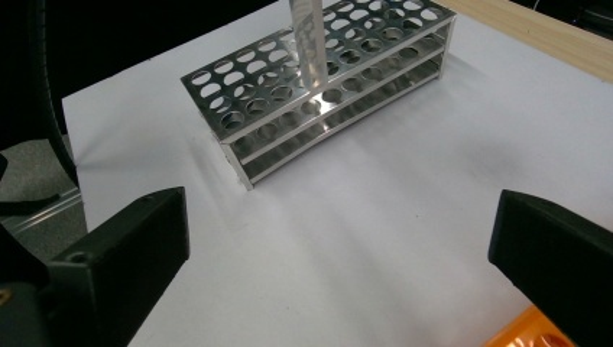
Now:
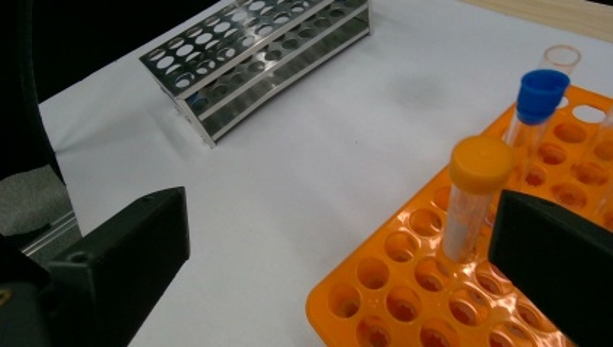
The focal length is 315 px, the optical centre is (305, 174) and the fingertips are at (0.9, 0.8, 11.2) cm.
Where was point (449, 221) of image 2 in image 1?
out of view
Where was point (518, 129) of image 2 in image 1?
out of view
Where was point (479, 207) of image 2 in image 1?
out of view
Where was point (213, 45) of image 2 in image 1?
[267, 78]
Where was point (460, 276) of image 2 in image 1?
out of view
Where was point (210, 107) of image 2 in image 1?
[255, 151]
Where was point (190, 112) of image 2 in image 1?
[232, 155]
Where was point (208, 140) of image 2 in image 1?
[245, 181]
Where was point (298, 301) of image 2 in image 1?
out of view
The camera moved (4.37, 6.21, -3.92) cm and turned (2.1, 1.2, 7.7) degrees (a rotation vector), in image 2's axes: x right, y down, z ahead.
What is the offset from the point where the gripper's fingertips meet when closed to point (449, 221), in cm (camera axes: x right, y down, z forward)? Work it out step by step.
In image 1: out of view, so can't triangulate
Estimated depth ≈ 14.8 cm
Right of the camera = (x - centre x) × depth / focal length = (449 - 305) × 14.8 / 315 = 6.8 cm
Down from the camera = (y - centre y) × depth / focal length = (221 - 174) × 14.8 / 315 = 2.2 cm
From the fingertips = (right, down, depth) - fingertips = (6.8, 2.2, 14.8) - (0.9, 0.8, 11.2) = (5.9, 1.4, 3.6) cm
Between the fingers? no
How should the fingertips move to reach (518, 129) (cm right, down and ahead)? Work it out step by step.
In image 1: out of view, so can't triangulate
Estimated depth ≈ 14.6 cm
Right of the camera = (x - centre x) × depth / focal length = (518 - 305) × 14.6 / 315 = 9.9 cm
Down from the camera = (y - centre y) × depth / focal length = (129 - 174) × 14.6 / 315 = -2.1 cm
From the fingertips = (right, down, depth) - fingertips = (9.9, -2.1, 14.6) - (0.9, 0.8, 11.2) = (9.0, -2.9, 3.4) cm
Between the fingers? no
